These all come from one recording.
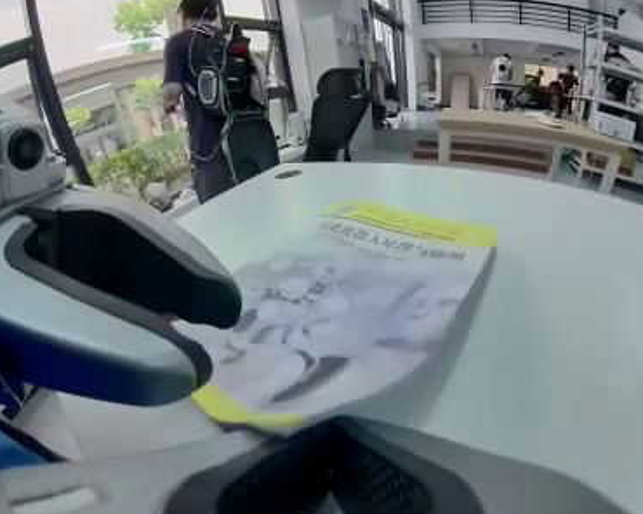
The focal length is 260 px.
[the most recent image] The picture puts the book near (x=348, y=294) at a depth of 0.19 m.
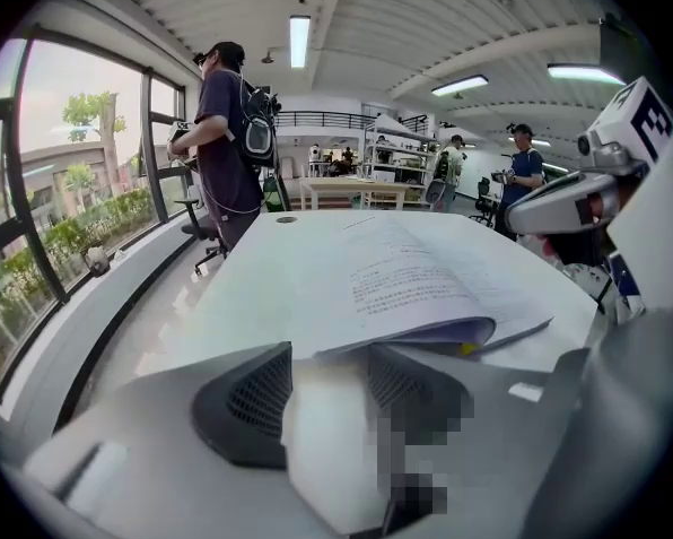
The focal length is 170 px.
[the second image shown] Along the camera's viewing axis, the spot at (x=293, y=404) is 0.10 m out.
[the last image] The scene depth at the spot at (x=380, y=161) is 3.47 m.
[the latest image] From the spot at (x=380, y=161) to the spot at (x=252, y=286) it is 4.29 m.
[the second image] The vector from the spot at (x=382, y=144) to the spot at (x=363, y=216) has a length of 3.99 m.
